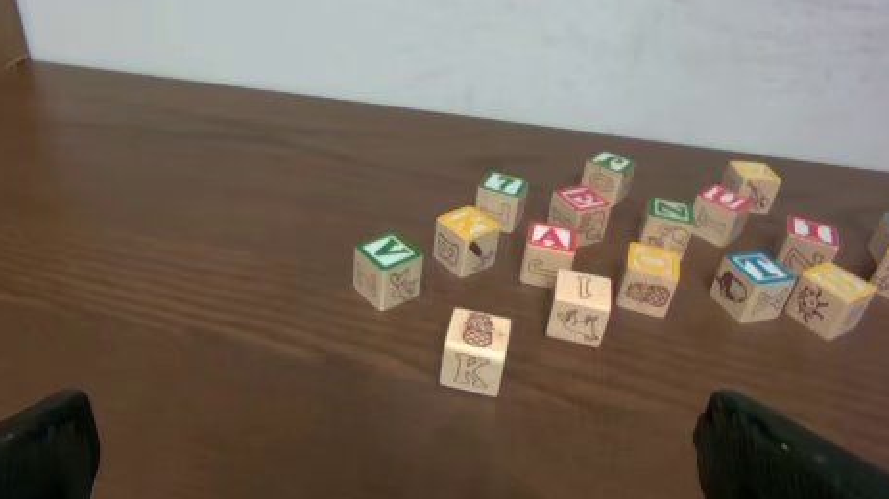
**Question:** Poking the wooden block at (582, 290) so it moves toward the image's vertical centre line: right or left side?
**Answer:** right

**Question:** If this photo were flipped vertically, which side would the wooden block at (582, 290) be on, right or left?
**Answer:** right

